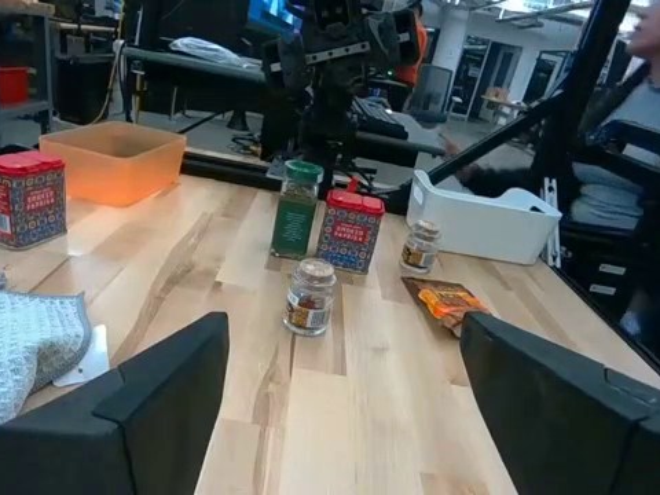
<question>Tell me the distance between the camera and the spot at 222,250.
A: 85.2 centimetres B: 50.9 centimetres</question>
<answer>B</answer>
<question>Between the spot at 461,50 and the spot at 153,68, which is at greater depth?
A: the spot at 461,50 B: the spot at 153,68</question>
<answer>A</answer>
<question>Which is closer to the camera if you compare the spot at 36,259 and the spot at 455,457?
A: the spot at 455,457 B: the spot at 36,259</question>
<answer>A</answer>
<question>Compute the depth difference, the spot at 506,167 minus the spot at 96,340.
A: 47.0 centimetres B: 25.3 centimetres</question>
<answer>A</answer>
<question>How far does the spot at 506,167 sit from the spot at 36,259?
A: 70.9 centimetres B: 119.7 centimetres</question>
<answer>A</answer>
